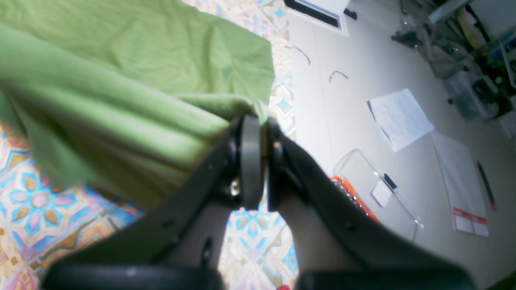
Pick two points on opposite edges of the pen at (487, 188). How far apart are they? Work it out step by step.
Physical size ~ 13.8 cm
Edges: (478, 162), (495, 209)
Size in the image = sqrt((495 - 478)**2 + (209 - 162)**2) = 50 px
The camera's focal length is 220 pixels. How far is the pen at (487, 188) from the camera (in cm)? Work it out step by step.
Depth = focal length * physical size / size in the image = 220 * 13.8 / 50 = 60.7 cm
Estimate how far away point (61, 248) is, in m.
0.225
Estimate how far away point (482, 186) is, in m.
0.603
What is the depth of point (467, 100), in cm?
71.9
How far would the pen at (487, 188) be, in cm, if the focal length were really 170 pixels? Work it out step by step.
Depth = focal length * physical size / size in the image = 170 * 13.8 / 50 = 46.9 cm
